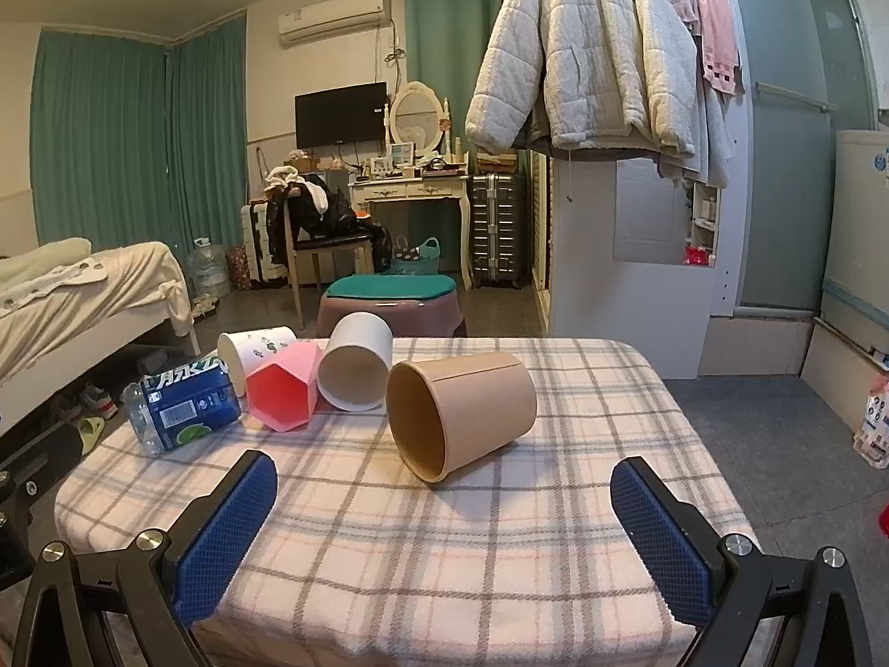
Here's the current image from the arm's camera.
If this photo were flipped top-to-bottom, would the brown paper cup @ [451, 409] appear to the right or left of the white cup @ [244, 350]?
Right.

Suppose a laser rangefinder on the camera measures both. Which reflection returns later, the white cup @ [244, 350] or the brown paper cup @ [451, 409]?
The white cup.

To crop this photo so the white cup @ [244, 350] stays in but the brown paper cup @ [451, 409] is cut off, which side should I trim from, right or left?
Right.

